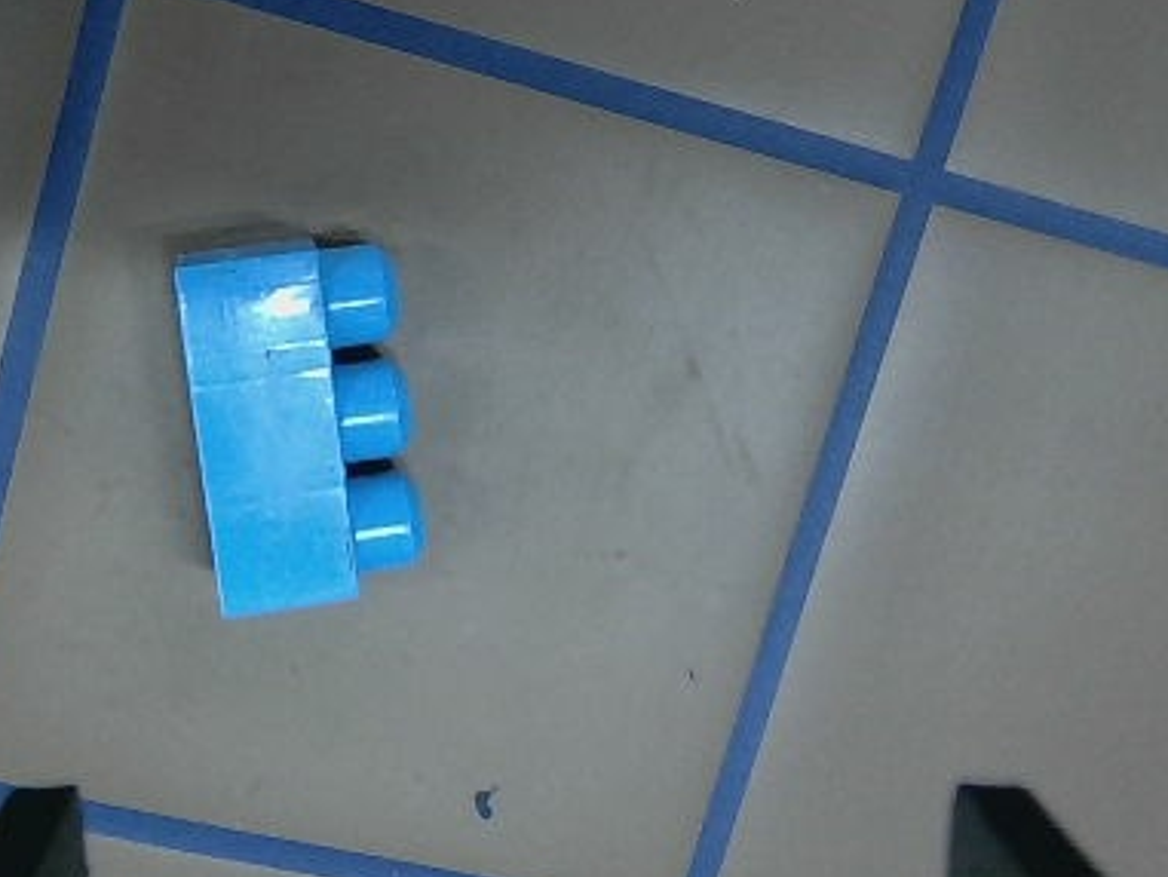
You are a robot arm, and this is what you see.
Query: How far should the jaws open to grab the blue block? Round it. Tell me briefly.
Result: Something like 2 inches.
Query: How long is it, the blue block? Round it. Tell me briefly.
Result: Probably 4 inches.
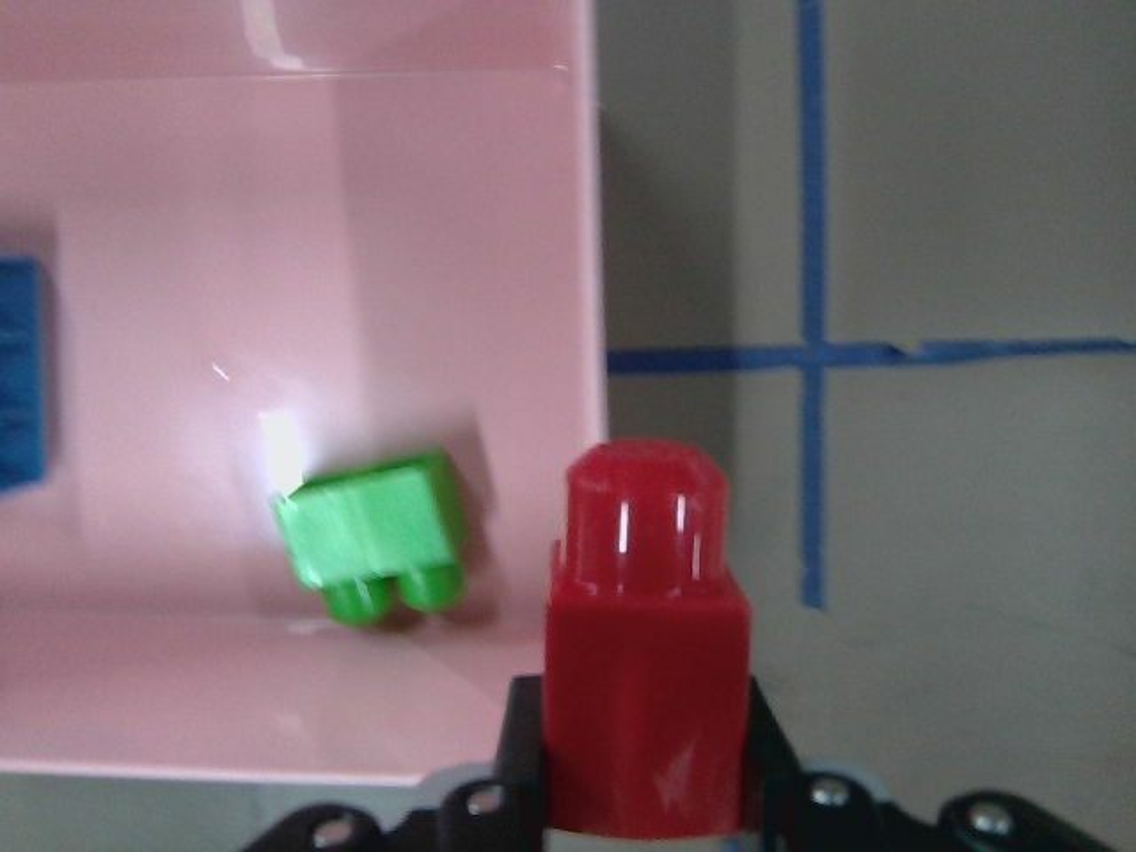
Query: How far should the jaws open to grab the green block @ (x=373, y=533)? Round it. Tell me briefly.
Result: Something like 3 inches.
